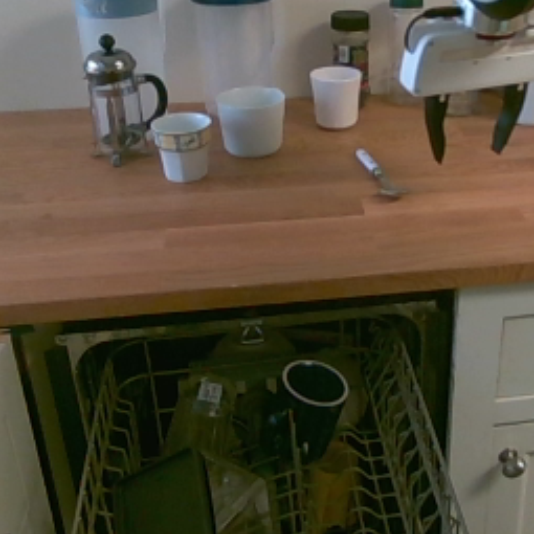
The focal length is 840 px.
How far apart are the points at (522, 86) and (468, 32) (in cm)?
12.0
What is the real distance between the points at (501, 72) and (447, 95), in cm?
6.9
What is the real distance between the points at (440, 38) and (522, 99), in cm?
15.8
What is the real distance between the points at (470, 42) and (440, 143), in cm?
12.8
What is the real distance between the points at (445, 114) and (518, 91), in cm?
9.9
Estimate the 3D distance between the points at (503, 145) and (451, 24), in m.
0.19
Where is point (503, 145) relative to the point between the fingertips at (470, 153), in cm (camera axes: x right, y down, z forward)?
4.1, -1.0, 0.0
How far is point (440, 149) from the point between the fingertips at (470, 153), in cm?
5.5
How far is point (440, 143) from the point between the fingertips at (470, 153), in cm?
6.0
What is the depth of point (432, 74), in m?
0.93
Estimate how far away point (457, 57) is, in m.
0.93
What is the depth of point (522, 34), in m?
0.94
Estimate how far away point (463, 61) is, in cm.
93.5
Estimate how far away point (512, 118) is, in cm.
101.6
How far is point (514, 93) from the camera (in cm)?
99.7
